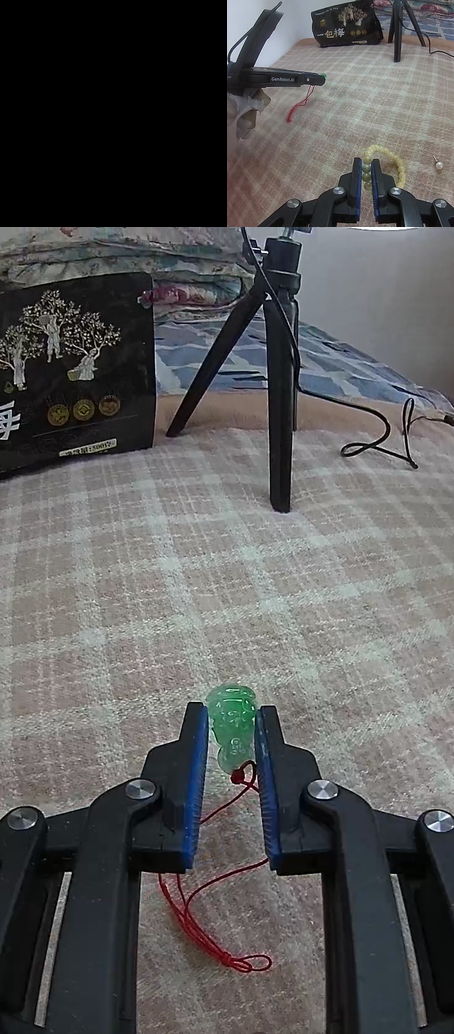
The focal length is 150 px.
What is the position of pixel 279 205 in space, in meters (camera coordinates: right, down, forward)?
(-0.083, 0.114, 0.151)

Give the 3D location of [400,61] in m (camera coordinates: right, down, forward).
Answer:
(0.133, -0.123, 0.302)

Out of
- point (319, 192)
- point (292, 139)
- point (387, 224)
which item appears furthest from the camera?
point (292, 139)

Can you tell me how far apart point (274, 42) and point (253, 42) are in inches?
18.94

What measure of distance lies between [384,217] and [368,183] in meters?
0.057

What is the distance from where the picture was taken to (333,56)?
40.9cm

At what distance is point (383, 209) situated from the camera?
2.48 inches

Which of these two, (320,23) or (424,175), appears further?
(320,23)

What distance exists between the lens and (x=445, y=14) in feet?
2.063

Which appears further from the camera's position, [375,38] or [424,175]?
[375,38]

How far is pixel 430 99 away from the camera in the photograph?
0.653ft

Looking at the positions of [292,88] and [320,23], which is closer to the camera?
[292,88]

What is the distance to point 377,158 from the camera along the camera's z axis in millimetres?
165

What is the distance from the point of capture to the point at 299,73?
0.191 meters

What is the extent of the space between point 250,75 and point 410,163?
0.695ft

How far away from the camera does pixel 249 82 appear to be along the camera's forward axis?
0.151 metres

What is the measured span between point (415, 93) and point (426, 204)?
7.73 inches

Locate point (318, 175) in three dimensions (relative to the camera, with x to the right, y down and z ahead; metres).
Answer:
(-0.028, 0.074, 0.167)

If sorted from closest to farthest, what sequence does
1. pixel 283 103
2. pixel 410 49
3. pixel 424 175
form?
pixel 424 175, pixel 283 103, pixel 410 49

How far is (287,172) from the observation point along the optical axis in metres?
0.182

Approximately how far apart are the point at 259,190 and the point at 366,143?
174 mm

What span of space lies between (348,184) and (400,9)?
0.367 m

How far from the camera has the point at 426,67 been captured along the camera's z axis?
0.262 meters
